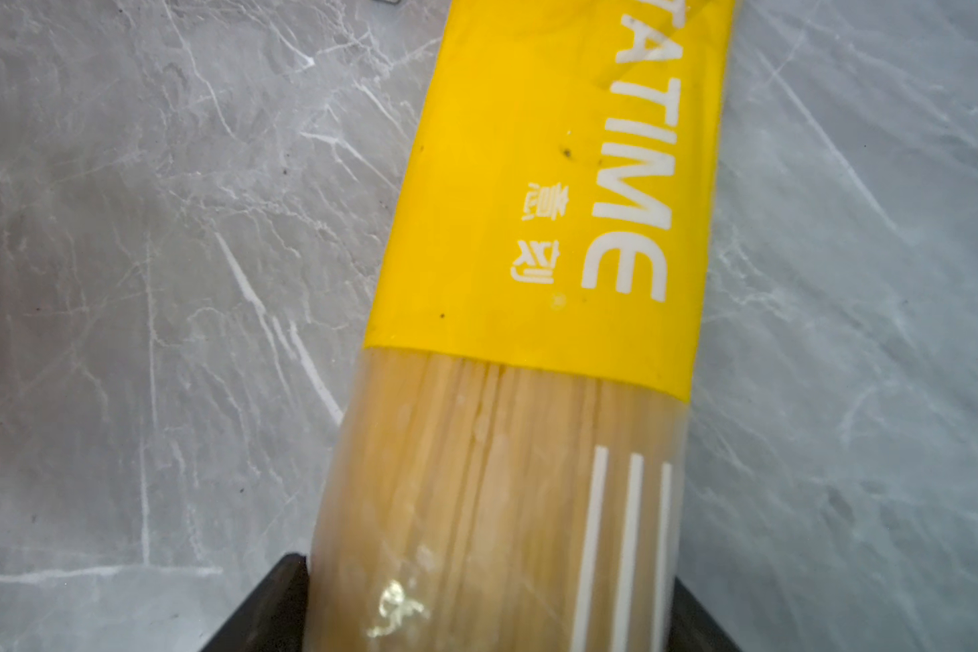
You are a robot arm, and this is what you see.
* **sideways move to the long yellow spaghetti bag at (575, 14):** 1 in to the right
* **the long yellow spaghetti bag vertical misalignment, end effector frame:** 4 in up
* **the long yellow spaghetti bag distance from lens:** 5 in
